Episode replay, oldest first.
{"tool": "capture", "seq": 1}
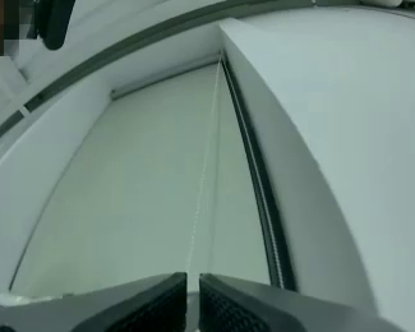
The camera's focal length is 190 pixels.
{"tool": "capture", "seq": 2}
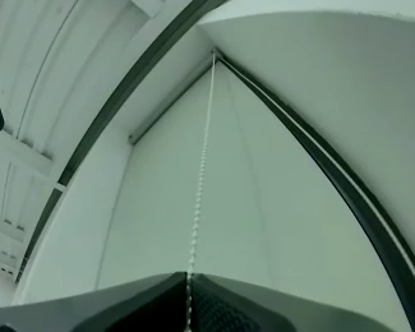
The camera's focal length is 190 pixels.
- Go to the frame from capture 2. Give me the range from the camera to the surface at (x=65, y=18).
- It's about 0.968 metres away.
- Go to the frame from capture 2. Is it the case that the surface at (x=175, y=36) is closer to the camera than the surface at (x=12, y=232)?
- Yes
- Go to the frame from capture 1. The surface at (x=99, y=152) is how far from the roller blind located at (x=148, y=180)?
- roughly 0.376 metres
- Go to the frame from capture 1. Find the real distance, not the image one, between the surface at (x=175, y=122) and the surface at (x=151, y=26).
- I get 0.860 metres.
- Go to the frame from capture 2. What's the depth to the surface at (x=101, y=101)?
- The surface at (x=101, y=101) sits about 1.235 metres away.
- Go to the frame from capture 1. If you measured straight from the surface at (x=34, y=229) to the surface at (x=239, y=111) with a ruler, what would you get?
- ~0.852 metres
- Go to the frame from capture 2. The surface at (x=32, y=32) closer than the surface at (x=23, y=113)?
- Yes
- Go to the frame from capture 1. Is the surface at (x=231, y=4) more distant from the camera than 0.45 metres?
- Yes
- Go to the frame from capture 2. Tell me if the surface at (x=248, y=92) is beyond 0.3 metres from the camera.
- Yes
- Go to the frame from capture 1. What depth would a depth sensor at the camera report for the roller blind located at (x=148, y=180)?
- Depth: 0.529 metres.
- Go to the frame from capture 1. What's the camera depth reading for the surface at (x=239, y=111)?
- I'd estimate 0.634 metres.
